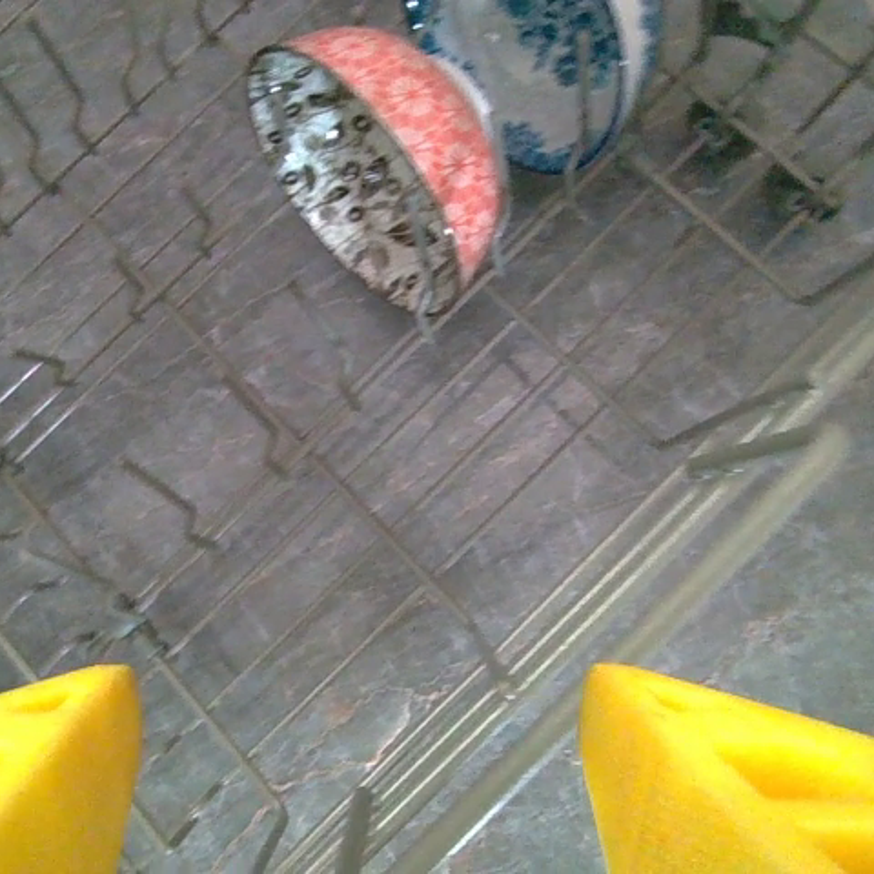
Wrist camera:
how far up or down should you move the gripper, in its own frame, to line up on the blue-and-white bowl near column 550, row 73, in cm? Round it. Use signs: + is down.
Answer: -8
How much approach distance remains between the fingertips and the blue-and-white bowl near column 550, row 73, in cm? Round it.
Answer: 29
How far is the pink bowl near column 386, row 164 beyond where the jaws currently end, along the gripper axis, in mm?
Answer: 268
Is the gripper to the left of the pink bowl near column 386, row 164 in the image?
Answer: Yes.
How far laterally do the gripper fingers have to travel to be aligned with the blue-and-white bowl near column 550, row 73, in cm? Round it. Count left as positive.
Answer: -9
